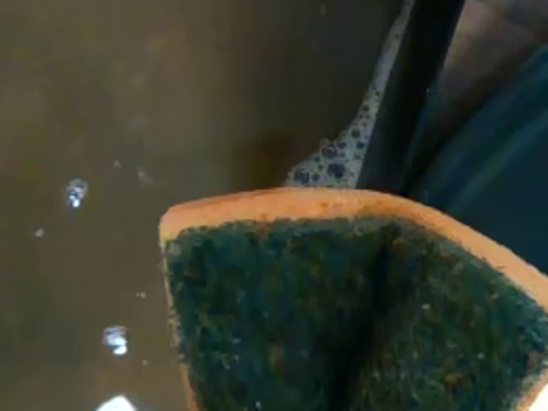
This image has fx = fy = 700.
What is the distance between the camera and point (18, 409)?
Approximately 8.2 inches
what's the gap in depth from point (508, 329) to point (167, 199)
Approximately 4.8 inches
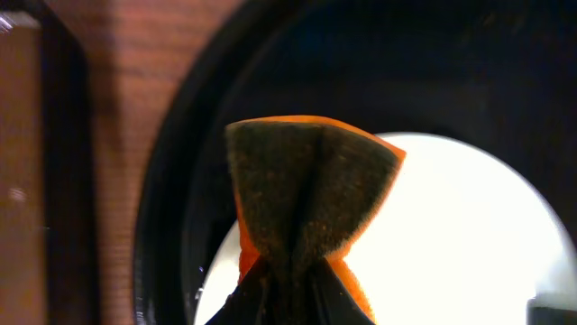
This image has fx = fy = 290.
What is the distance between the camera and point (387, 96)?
Approximately 5.8 inches
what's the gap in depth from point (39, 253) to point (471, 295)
Approximately 1.0 inches
